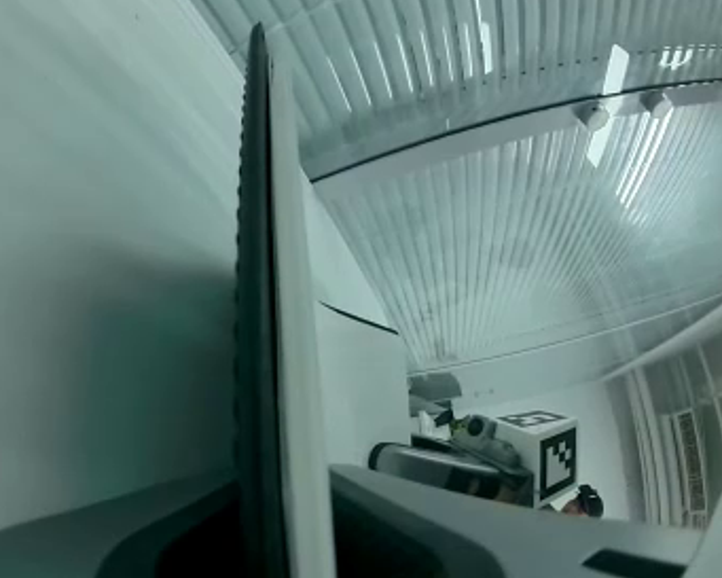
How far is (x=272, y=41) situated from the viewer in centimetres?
23.6

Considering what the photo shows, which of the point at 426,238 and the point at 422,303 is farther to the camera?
the point at 422,303

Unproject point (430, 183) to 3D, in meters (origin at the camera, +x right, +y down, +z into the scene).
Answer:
(0.097, -0.144, 0.436)

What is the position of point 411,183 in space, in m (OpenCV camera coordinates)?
(0.071, -0.142, 0.431)

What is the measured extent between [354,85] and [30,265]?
0.316 metres

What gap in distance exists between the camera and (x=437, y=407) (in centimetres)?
301.0

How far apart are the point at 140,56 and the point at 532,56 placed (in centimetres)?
36.3

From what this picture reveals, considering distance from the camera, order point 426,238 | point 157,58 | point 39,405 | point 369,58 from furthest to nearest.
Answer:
point 426,238 → point 369,58 → point 157,58 → point 39,405

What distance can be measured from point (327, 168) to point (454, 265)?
376 mm

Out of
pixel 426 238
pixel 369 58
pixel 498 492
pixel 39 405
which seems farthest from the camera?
pixel 426 238

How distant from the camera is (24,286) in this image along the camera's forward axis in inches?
2.40

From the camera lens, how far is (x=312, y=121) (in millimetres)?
320

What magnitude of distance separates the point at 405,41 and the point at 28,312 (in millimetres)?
342

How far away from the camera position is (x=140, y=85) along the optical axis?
12.3 centimetres

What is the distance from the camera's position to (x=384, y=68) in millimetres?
286

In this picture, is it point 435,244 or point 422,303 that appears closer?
point 435,244

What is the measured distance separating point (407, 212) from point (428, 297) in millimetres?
322

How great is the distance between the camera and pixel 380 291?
2.283ft

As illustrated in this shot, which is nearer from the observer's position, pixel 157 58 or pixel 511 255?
pixel 157 58

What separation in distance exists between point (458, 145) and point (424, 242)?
0.216m

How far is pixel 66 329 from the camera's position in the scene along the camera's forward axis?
72 mm

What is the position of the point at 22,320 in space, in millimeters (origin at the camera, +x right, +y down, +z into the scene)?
(-94, 7, 59)

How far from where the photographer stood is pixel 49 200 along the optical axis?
7.3cm
